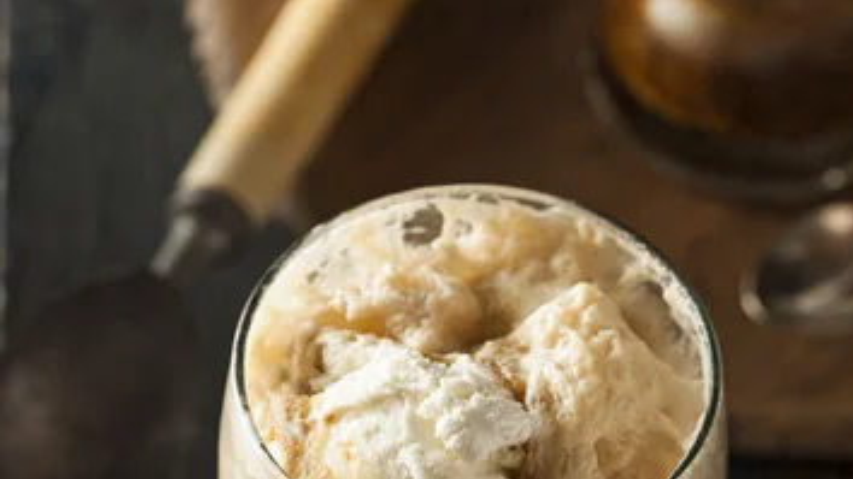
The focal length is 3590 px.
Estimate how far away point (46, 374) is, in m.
0.778
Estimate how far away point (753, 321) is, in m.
0.812
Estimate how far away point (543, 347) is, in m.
0.599
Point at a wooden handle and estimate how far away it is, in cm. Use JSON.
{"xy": [324, 37], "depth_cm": 82.2}
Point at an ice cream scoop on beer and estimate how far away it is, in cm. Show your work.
Position in the image: (471, 376)
Opposite edges: (249, 352), (702, 395)
Apparent size = √((702 - 249)² + (395 - 352)²) = 455 px
Physical size ≈ 7.6 cm
Depth = focal length · physical size / apparent size = 3590 · 7.6 / 455 = 60.0 cm
